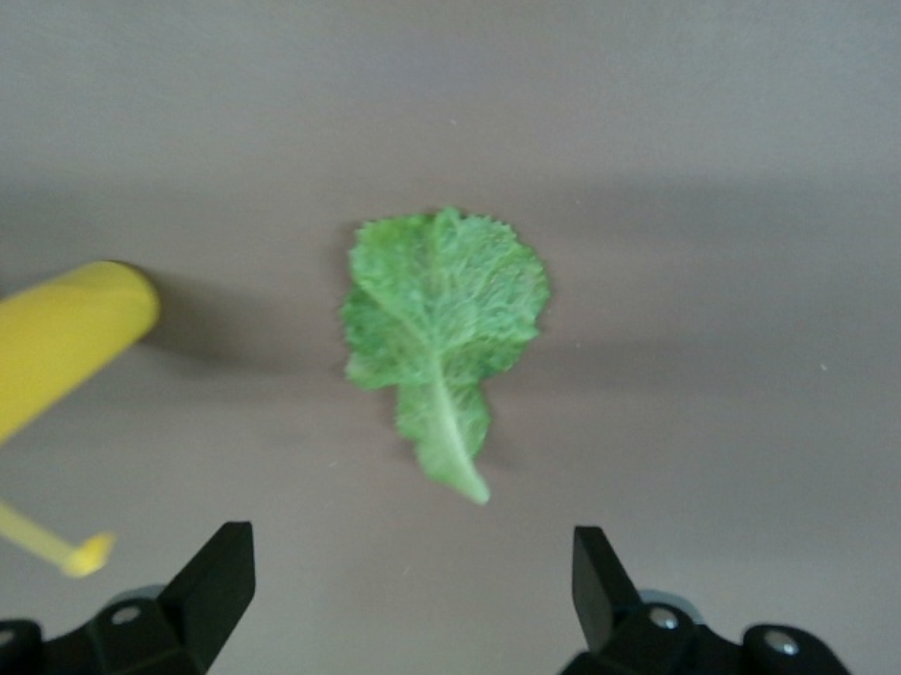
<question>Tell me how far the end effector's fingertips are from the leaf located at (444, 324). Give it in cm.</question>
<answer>Around 15.4 centimetres to the leaf located at (444, 324).</answer>
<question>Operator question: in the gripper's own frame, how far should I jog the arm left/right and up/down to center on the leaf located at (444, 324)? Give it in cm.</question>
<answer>You'd move 0.7 centimetres right and 5.2 centimetres up.</answer>
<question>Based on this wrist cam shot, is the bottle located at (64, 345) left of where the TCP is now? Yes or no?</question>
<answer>Yes.</answer>
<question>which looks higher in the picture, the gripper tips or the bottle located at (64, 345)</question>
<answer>The bottle located at (64, 345) is higher in the picture.</answer>
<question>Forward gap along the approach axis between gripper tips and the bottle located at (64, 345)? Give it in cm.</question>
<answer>About 7.6 centimetres.</answer>
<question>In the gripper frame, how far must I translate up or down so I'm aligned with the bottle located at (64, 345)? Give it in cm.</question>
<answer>Shift 4.9 centimetres up.</answer>
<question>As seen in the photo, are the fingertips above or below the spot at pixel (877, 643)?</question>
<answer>The fingertips appear above the spot at pixel (877, 643) in the photo.</answer>
